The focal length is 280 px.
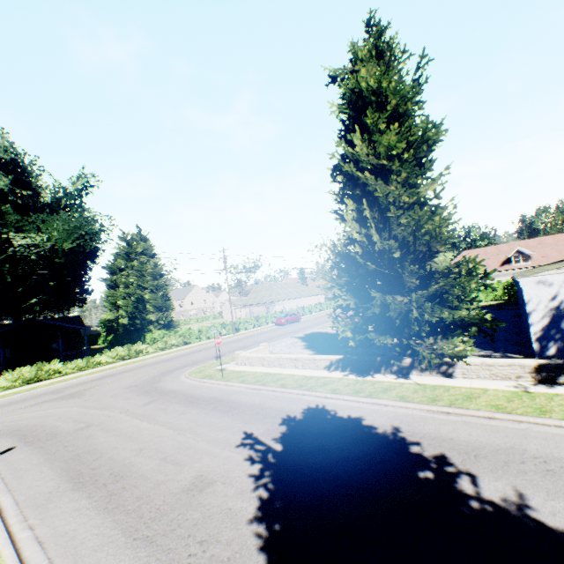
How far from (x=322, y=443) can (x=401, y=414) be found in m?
2.86

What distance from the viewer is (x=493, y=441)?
682cm

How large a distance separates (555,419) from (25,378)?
30.9 meters

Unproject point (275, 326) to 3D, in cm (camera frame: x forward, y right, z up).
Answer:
(4081, -96, -644)

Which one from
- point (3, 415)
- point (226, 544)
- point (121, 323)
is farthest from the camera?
point (121, 323)

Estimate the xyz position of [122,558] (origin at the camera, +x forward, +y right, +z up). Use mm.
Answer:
(4977, -2807, -4875)

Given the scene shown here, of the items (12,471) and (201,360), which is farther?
(201,360)

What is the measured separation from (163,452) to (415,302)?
9.97m

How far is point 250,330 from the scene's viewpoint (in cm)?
4056

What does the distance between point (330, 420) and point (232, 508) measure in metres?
4.17

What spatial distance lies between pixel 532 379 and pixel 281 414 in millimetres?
8655

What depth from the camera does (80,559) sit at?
5090 mm

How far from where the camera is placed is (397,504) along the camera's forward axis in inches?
208

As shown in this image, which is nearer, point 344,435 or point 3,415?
point 344,435

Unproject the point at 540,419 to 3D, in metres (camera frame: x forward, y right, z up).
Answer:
(7.29, 6.69, -3.54)

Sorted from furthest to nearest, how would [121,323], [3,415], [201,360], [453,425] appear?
[121,323]
[201,360]
[3,415]
[453,425]

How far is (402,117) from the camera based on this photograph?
1203cm

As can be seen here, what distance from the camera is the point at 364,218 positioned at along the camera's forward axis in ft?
41.9

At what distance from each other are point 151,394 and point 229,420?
7094 mm

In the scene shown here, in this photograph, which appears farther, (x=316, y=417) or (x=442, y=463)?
(x=316, y=417)

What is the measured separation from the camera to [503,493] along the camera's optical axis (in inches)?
204

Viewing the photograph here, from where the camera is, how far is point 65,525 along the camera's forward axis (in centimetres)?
600

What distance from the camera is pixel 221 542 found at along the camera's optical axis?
5004mm
